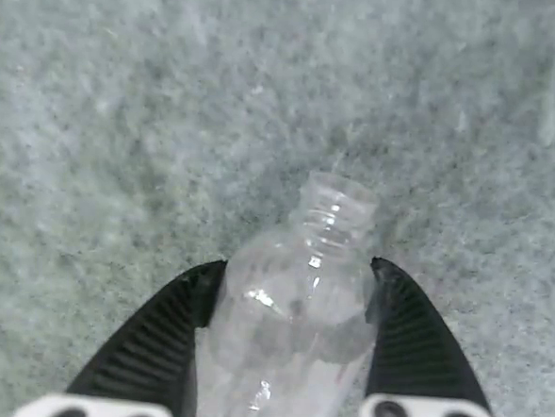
- sensor-to-pixel [126, 275] distance (centimeters): 12.8
- sensor-to-pixel [537, 256] distance (centimeters): 12.6
- sensor-to-pixel [358, 22] distance (centimeters): 10.2
- sensor-to-pixel [220, 129] distance (centimeters): 11.1
- sensor-to-pixel [544, 175] distance (centimeters): 11.6
- sensor-to-pixel [545, 18] distance (centimeters): 10.1
- pixel [302, 10] depth value (centimeters): 10.1
